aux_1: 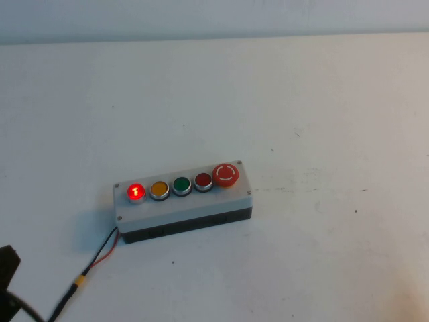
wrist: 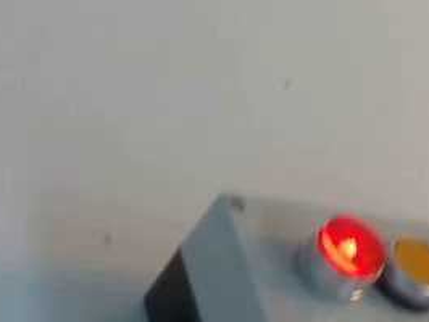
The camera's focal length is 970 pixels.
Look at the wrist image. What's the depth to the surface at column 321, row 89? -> Estimated at 57.4 centimeters.
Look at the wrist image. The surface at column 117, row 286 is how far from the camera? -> The camera is 38.7 centimeters from the surface at column 117, row 286.
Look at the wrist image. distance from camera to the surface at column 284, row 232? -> About 34.7 centimeters from the camera.
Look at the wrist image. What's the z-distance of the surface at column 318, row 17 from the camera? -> Close to 63.7 centimeters.
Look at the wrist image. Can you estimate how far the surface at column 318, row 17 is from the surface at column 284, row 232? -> Roughly 31.5 centimeters.
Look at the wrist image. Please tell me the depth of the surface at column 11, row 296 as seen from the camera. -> 35.9 centimeters or so.
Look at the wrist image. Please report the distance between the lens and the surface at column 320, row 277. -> Around 32.8 centimeters.
